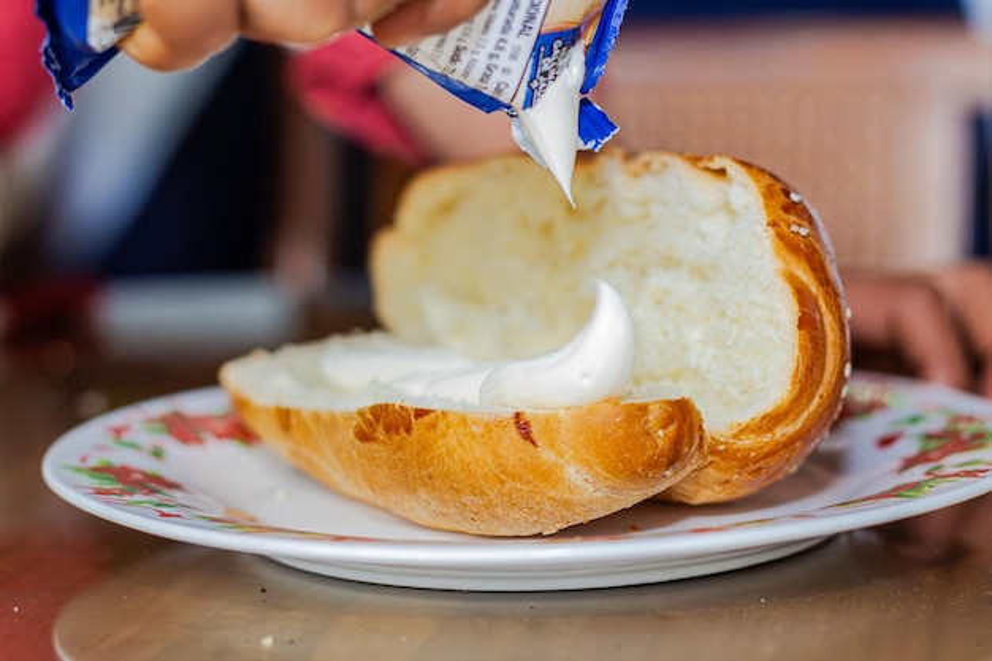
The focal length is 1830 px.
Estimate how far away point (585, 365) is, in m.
0.35
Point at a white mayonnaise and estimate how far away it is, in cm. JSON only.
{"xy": [501, 379], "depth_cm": 36.5}
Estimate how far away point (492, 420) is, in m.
0.35
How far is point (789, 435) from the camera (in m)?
0.38
